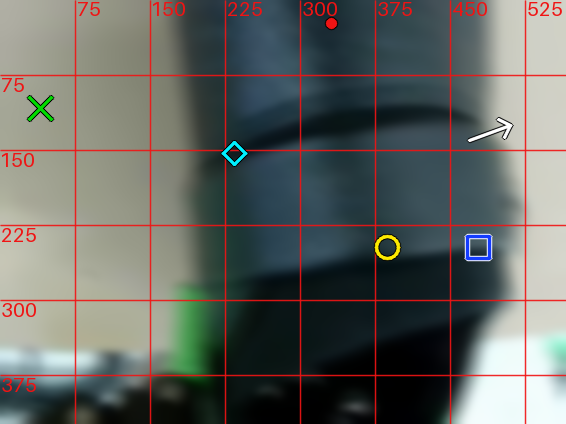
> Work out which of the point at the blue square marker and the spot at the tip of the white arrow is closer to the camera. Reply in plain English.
That would be the point at the blue square marker.
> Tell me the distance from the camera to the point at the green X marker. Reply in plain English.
The camera is 16.5 centimetres from the point at the green X marker.
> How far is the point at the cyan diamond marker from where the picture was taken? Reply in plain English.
Estimated at 9.5 centimetres.
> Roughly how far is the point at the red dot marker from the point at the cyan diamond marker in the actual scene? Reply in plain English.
That's roughly 2.8 centimetres.
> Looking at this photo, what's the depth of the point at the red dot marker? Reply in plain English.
Depth: 8.8 centimetres.
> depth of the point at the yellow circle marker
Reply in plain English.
The depth is 8.4 centimetres.
